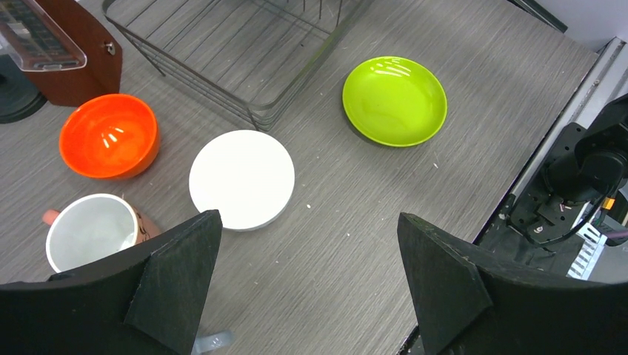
What depth would a depth sensor at the camera report for the lime-green plate? A rough figure will do.
Roughly 48 cm
What's the depth of the dish rack in this frame? A rough figure will do.
Roughly 50 cm
would the lime-green plate be more than 6.3 cm across
Yes or no?
Yes
How far is it from the lime-green plate at pixel (393, 92) over to the dish rack at pixel (243, 48)? A rough figure will do.
Roughly 24 cm
